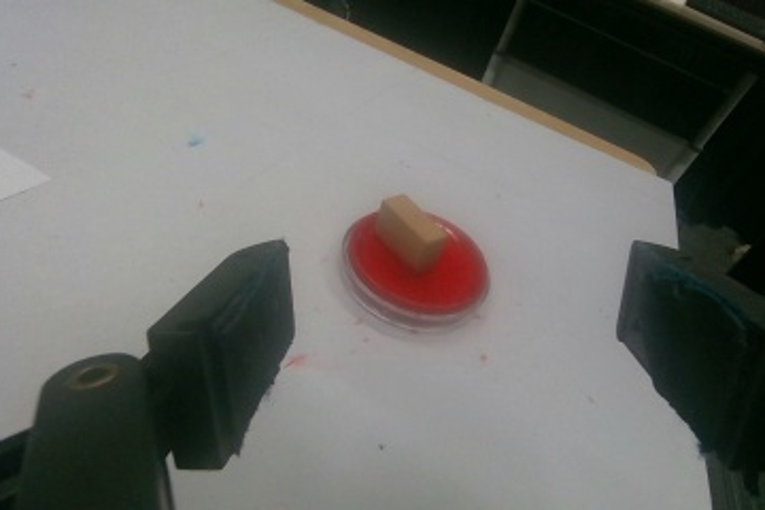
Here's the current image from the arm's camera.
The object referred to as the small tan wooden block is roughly 3.8 centimetres long.
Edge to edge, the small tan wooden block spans 2.4 centimetres.
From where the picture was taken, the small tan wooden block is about 22.0 centimetres away.
